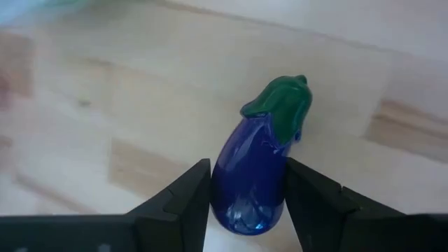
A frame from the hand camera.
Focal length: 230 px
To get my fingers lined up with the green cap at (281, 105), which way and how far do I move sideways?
right: 1.1 centimeters
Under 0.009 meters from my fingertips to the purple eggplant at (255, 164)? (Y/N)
N
